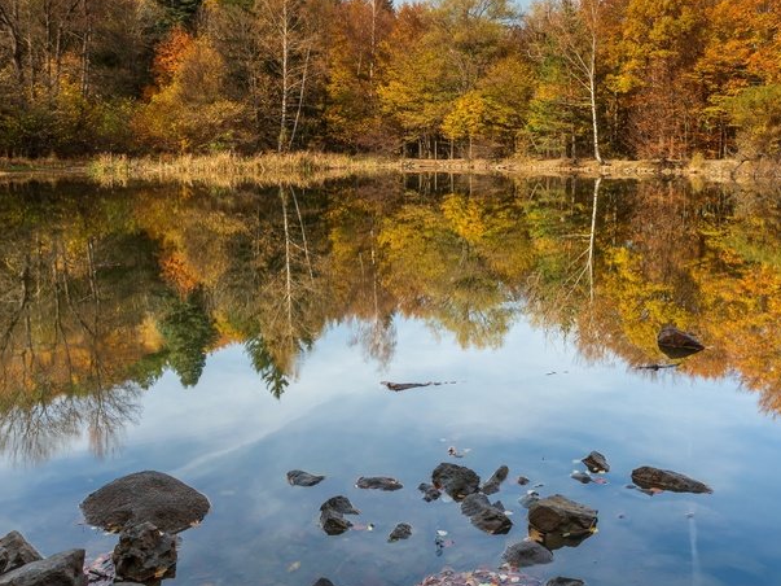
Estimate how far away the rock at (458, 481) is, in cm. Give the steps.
Edge pixels: (431, 480), (481, 480)
True size ~ 34.3 cm
Apparent size = 481 - 431 = 50 px
Focal length ~ 760 px
Distance from the camera = focal length * true size / apparent size = 760 * 34.3 / 50 = 521.4 cm
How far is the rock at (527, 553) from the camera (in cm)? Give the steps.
Edge pixels: (502, 559), (551, 551)
True size ~ 27.8 cm
Apparent size = sqrt((551 - 502)**2 + (559 - 551)**2) = 50 px
Distance from the camera = focal length * true size / apparent size = 760 * 27.8 / 50 = 422.6 cm
